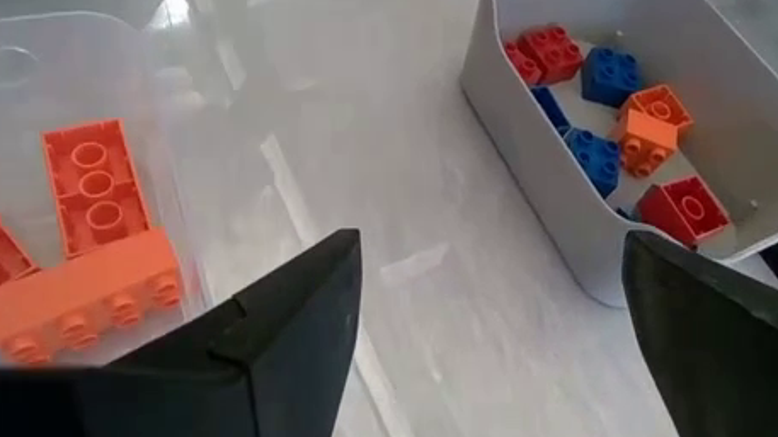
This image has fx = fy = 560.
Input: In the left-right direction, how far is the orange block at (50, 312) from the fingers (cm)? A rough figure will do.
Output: Left by 14 centimeters
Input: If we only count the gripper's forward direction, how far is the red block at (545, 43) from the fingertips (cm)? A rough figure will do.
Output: 27 centimeters
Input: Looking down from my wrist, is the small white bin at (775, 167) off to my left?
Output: Nope
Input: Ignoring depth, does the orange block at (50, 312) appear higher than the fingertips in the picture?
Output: Nope
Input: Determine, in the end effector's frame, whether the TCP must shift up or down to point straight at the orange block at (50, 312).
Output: Down
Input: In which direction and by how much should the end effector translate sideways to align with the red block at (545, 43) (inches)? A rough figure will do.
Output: Right by 2 inches
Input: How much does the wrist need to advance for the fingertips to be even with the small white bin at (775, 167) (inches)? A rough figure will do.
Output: 8 inches
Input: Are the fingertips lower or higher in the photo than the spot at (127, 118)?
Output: Lower
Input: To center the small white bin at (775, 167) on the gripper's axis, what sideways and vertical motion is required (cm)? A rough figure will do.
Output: Right by 18 centimeters, down by 6 centimeters
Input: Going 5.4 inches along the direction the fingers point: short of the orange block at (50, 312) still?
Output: Nope
